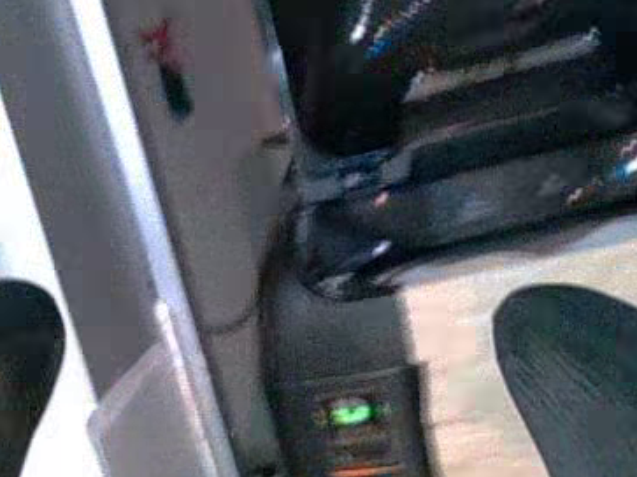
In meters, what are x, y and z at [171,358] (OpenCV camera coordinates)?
(-0.085, 0.069, 0.406)

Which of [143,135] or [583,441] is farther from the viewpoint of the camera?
[143,135]

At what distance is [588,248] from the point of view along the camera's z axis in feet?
1.427

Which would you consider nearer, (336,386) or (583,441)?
(583,441)

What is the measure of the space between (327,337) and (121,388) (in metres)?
0.162

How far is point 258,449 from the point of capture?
47.4cm

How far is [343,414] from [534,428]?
0.387 metres

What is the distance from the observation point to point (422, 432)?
46.2 centimetres

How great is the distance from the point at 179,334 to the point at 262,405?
9.7 centimetres

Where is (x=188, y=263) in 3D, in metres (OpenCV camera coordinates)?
(-0.082, 0.016, 0.447)

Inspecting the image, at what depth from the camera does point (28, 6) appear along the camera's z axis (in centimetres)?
34.8

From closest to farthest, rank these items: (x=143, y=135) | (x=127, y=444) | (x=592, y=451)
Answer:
(x=592, y=451)
(x=127, y=444)
(x=143, y=135)

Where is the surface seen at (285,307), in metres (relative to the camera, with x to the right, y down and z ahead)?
(-0.023, 0.047, 0.489)

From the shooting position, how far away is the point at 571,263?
43.5cm

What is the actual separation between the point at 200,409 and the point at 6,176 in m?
0.189

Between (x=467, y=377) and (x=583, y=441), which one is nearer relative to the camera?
(x=583, y=441)

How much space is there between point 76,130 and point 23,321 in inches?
11.97

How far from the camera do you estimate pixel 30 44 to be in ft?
1.118

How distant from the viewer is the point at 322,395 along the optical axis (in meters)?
0.476

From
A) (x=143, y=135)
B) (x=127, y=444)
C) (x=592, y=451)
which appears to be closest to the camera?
(x=592, y=451)

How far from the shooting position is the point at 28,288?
92 mm

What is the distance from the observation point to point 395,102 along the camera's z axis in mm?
796

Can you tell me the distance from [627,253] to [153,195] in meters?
0.277
